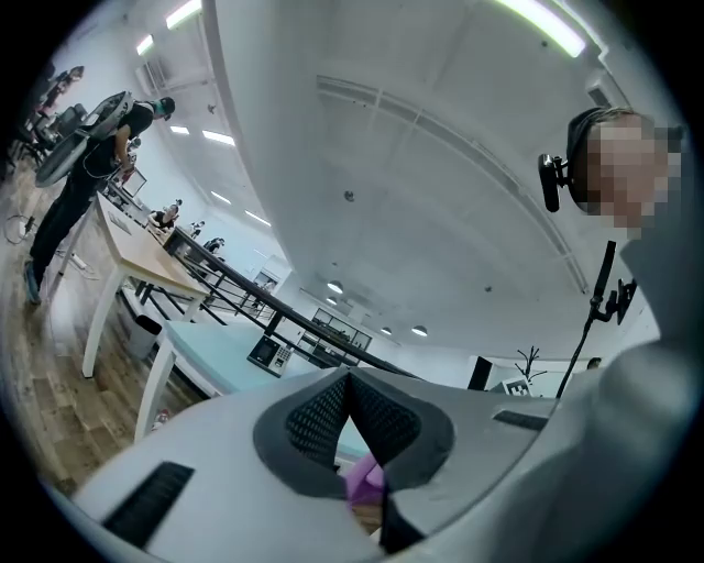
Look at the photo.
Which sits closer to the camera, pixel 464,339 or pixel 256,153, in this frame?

Pixel 256,153.

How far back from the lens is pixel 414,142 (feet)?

5.5ft.

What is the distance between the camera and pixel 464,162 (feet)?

5.0ft.

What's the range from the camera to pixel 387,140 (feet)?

6.0ft.

